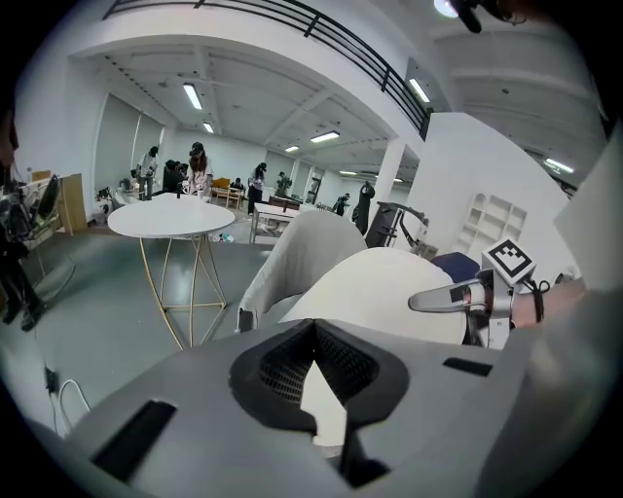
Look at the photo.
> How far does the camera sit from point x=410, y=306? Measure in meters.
0.18 m.
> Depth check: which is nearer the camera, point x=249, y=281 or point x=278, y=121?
Point x=249, y=281.
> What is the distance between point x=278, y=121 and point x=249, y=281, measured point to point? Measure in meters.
4.18 m.
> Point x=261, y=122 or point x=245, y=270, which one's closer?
Point x=245, y=270.
